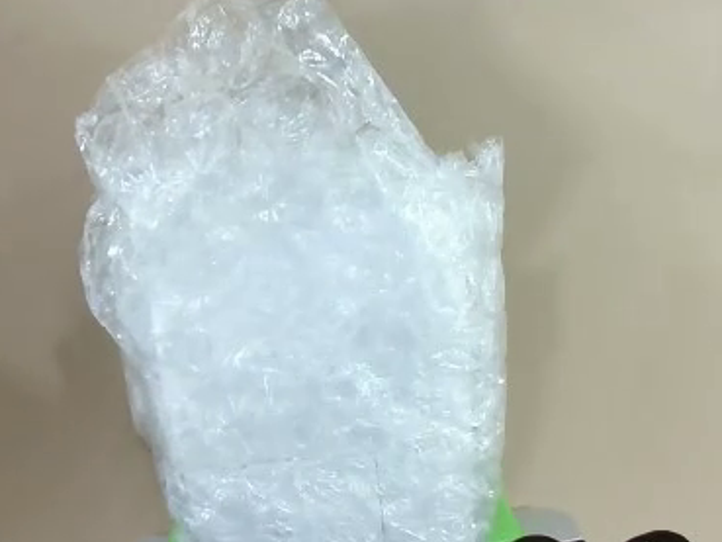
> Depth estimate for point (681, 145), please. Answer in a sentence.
Seen from the camera, point (681, 145) lies at a depth of 195 mm.
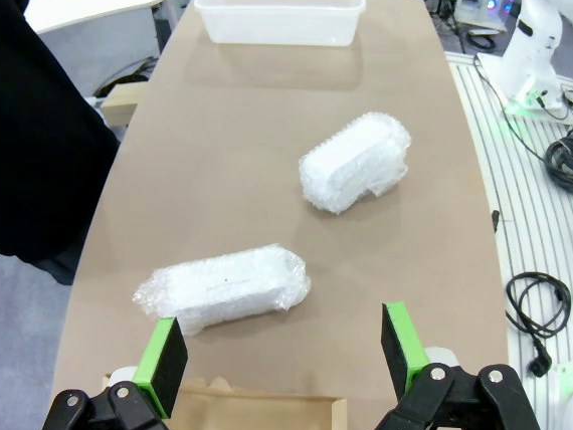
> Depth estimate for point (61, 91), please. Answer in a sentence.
Seen from the camera, point (61, 91) lies at a depth of 550 mm.
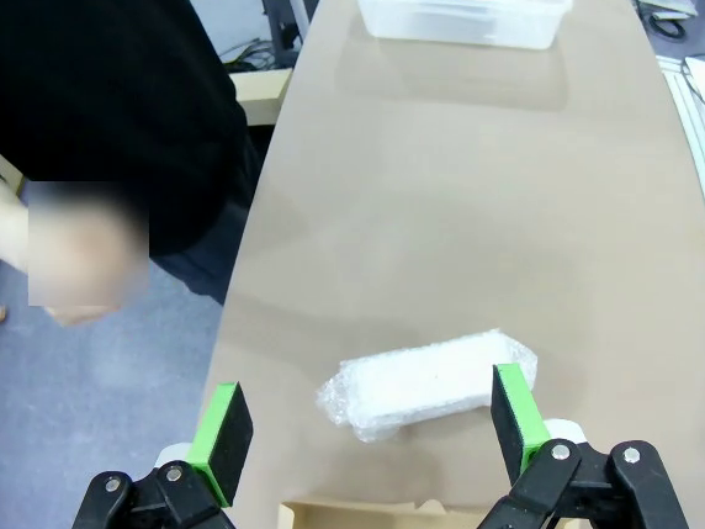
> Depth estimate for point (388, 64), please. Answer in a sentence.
Seen from the camera, point (388, 64) lies at a depth of 622 mm.
